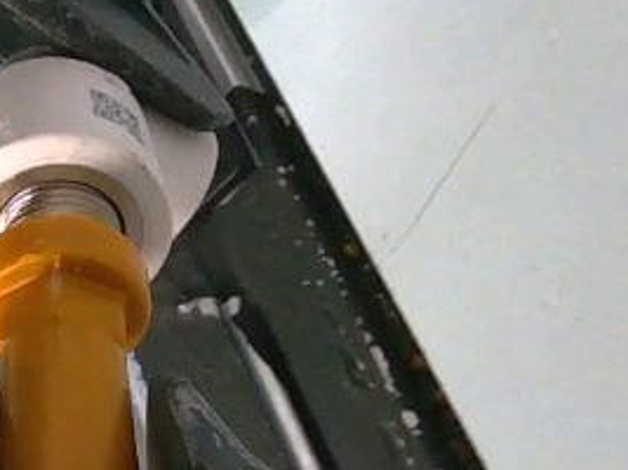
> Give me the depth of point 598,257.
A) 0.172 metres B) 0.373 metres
B
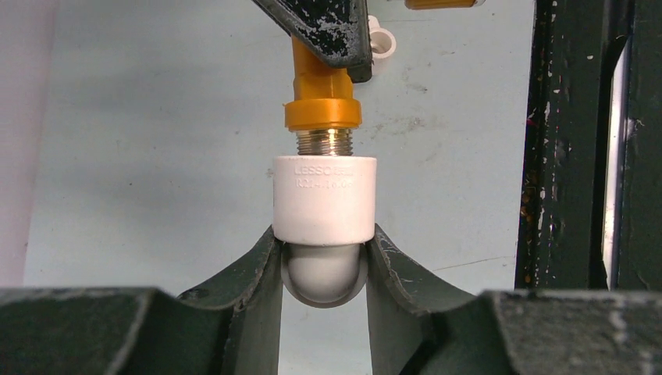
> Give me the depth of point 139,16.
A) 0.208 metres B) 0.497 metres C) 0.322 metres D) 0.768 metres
B
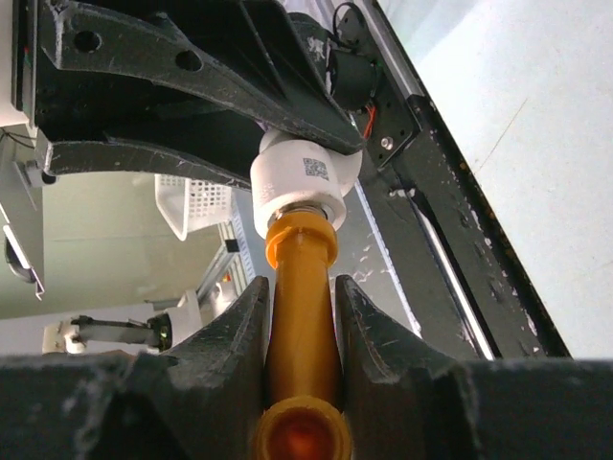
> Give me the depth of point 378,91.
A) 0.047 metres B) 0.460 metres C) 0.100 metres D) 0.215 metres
B
